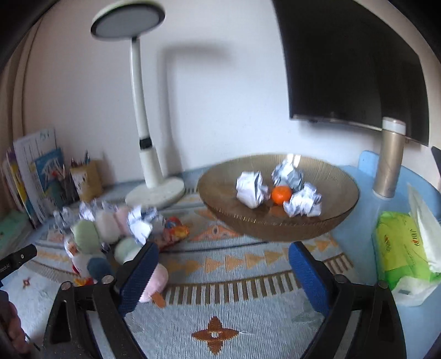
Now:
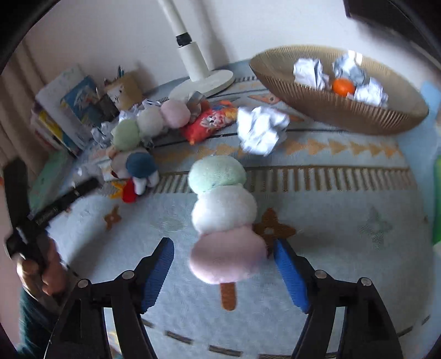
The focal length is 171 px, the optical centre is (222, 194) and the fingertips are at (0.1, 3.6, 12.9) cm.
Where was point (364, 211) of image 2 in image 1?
[299, 305]
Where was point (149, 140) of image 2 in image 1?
[107, 244]
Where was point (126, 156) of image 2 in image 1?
[87, 258]
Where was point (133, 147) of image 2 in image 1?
[93, 250]
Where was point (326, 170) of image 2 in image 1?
[262, 280]
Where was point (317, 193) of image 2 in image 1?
[254, 300]
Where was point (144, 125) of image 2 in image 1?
[103, 229]
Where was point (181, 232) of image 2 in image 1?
[140, 335]
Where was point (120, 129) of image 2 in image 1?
[81, 229]
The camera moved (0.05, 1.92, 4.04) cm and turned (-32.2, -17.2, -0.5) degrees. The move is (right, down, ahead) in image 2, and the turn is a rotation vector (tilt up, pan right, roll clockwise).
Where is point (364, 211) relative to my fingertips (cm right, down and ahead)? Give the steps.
In image 1: (299, 305)
Lens distortion: too large to triangulate
Depth ≈ 11.1 cm
Right of the camera ≈ 12.6 cm
Down from the camera ≈ 1.4 cm
Offset = (right, down, depth) - fingertips = (12.6, 1.4, 11.1) - (0.1, 3.6, 12.9) = (12.5, -2.2, -1.8) cm
Between the fingers? no
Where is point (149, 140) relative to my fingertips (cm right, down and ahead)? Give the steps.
In image 1: (107, 244)
Lens distortion: too large to triangulate
Depth ≈ 21.1 cm
Right of the camera ≈ -10.0 cm
Down from the camera ≈ -7.5 cm
Offset = (right, down, depth) - fingertips = (-10.0, -7.5, 21.1) - (0.1, 3.6, 12.9) = (-10.1, -11.1, 8.2) cm
Between the fingers? no
